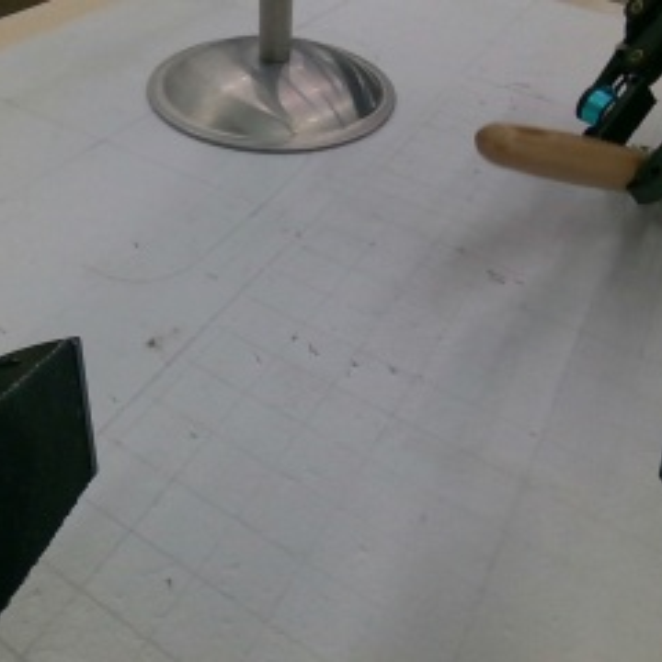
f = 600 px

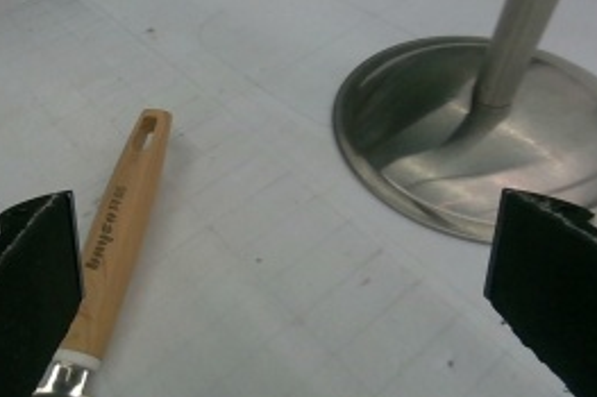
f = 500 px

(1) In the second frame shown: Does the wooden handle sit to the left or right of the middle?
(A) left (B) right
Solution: (A) left
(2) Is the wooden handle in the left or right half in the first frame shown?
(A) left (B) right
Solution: (B) right
